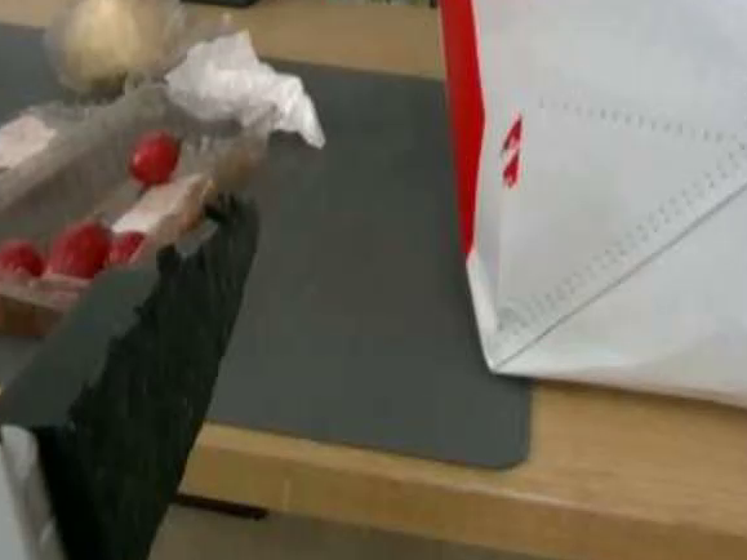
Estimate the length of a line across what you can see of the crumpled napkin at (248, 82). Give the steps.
Physical size ~ 9.7 cm
Opposite edges: (175, 66), (309, 96)
Apparent size = sqrt((309 - 175)**2 + (96 - 66)**2) = 137 px
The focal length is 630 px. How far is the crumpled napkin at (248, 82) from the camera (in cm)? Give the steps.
Depth = focal length * physical size / apparent size = 630 * 9.7 / 137 = 44.6 cm
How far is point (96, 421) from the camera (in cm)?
7.1
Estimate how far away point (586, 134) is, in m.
0.251
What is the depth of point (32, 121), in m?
0.401
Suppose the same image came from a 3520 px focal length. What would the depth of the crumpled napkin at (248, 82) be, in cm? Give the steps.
Depth = focal length * physical size / apparent size = 3520 * 9.7 / 137 = 249.2 cm
